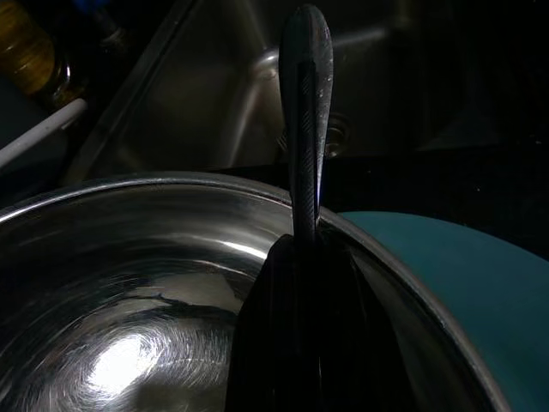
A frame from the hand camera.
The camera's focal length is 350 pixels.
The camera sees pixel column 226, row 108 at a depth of 24.2 inches.
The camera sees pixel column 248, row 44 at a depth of 25.9 inches.
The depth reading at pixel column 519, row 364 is 4.8 inches.
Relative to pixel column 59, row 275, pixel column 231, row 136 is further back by 18.8 inches.
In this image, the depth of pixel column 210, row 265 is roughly 5.3 inches.
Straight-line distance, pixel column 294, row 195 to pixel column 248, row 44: 25.0 inches.
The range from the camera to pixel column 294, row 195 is 3.7 inches.
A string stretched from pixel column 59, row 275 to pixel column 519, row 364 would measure 6.6 inches.
